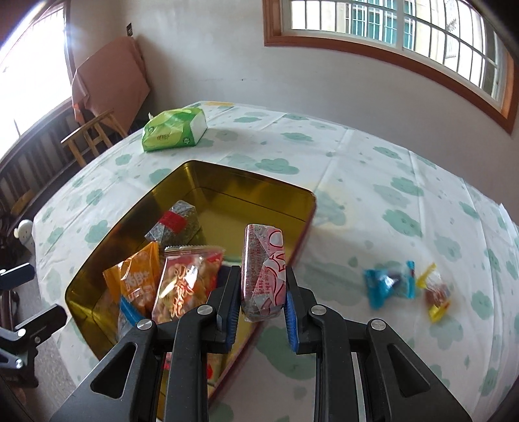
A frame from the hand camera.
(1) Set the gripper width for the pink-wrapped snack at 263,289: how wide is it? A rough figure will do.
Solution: 2 cm
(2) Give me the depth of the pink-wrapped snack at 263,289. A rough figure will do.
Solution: 10 cm
